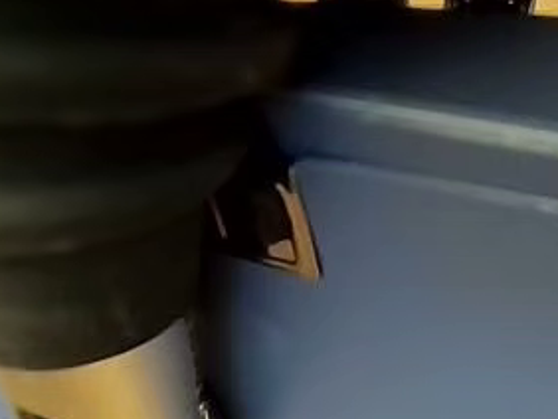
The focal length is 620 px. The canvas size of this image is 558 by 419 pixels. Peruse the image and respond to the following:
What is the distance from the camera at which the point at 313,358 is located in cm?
8.8

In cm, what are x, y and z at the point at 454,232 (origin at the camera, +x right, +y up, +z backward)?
(2.0, -0.3, -6.9)

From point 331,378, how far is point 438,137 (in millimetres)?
41

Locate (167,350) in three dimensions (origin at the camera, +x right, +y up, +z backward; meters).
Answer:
(-0.014, -0.018, -0.081)

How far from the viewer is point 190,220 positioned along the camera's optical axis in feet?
0.233

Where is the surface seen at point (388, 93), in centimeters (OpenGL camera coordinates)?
(1.2, 1.2, -6.8)

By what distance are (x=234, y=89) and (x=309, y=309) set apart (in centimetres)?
3.4

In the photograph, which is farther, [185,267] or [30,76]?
[185,267]

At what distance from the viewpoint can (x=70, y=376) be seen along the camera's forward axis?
0.242ft

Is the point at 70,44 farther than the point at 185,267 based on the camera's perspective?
No

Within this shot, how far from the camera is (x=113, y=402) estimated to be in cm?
7.9

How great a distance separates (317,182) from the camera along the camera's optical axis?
0.237 feet

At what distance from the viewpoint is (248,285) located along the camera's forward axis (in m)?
0.088

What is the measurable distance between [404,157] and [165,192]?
0.025 metres

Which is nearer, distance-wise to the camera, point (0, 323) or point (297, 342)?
point (0, 323)

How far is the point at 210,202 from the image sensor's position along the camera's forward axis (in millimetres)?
80

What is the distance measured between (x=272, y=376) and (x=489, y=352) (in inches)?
1.39

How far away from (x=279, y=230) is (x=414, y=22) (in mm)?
33

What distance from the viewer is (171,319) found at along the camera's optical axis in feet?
0.254

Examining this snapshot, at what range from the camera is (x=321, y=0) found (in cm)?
9.0
